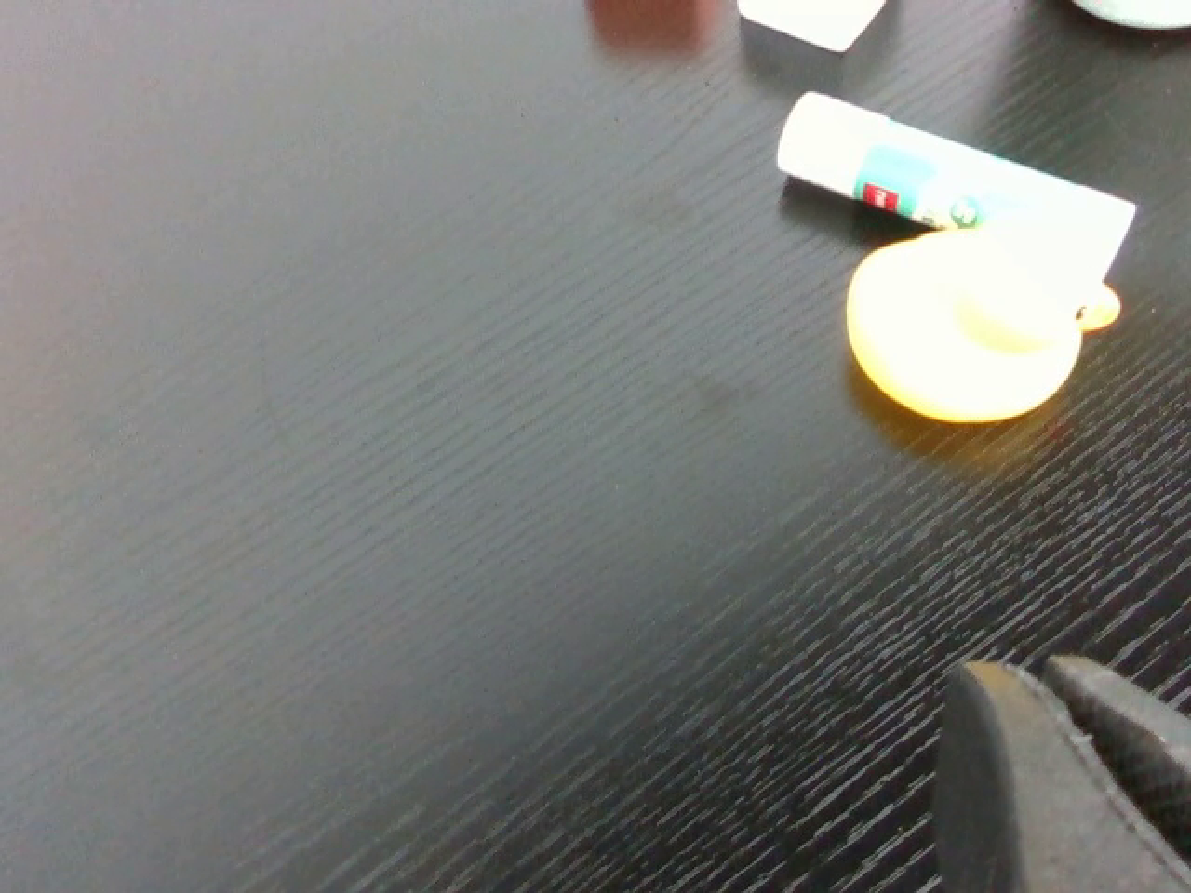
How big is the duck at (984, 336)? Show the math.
Real span ≈ 4.8 cm
Endpoints: (853, 279), (1069, 374)
Span in the image = √((1069 - 853)² + (374 - 279)²) = 236 px
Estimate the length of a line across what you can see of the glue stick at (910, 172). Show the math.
Real span ≈ 8.0 cm
Endpoints: (784, 128), (1121, 246)
Span in the image = √((1121 - 784)² + (246 - 128)²) = 357 px
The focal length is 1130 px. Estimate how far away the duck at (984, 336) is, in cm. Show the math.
Distance = focal length · real span / span in the image = 1130 · 4.8 / 236 = 23.0 cm
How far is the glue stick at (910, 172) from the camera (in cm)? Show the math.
Distance = focal length · real span / span in the image = 1130 · 8.0 / 357 = 25.3 cm
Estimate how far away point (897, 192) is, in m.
0.260
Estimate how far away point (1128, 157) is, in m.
0.273
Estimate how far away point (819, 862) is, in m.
0.208
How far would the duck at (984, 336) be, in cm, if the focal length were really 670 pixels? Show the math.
Distance = focal length · real span / span in the image = 670 · 4.8 / 236 = 13.6 cm
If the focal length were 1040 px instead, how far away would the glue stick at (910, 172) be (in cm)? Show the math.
Distance = focal length · real span / span in the image = 1040 · 8.0 / 357 = 23.3 cm
